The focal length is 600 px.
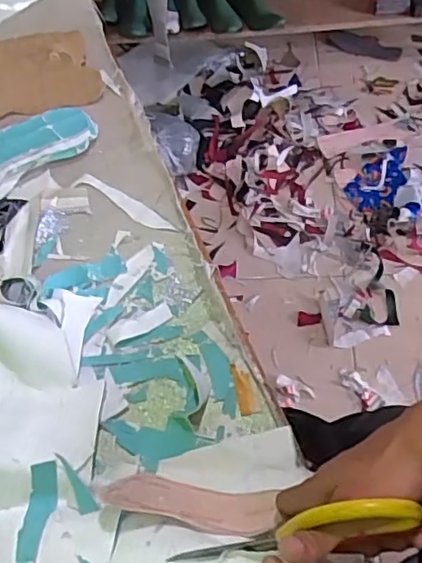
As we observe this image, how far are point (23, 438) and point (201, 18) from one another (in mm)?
1291

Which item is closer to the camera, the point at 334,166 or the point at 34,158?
the point at 34,158

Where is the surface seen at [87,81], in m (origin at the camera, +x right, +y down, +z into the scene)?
(-0.166, -0.268, 0.800)

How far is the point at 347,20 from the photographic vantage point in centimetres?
163.4

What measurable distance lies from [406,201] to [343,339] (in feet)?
1.447

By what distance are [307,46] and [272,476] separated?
159.6 cm

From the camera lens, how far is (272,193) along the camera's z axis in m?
1.620

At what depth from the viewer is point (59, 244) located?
70.7 cm

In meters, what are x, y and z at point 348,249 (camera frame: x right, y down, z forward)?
(0.358, -0.083, 1.546)

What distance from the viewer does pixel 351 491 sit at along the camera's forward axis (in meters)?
0.417

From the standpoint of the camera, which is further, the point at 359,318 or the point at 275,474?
the point at 359,318

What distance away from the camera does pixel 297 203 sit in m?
1.608

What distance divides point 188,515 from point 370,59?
5.542ft

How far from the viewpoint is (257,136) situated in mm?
1704

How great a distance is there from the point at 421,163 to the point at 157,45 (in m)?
0.796

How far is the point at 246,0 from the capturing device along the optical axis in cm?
150.4

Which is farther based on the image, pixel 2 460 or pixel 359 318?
pixel 359 318

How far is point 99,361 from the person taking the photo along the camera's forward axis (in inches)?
25.00

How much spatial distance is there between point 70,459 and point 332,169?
128.9cm

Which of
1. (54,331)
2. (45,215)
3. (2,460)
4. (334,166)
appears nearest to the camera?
(2,460)

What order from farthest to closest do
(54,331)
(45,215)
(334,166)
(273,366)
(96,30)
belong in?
(334,166) > (273,366) > (96,30) > (45,215) > (54,331)

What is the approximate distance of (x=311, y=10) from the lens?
1629 millimetres

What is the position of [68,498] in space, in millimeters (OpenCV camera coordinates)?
(-132, 201, 574)
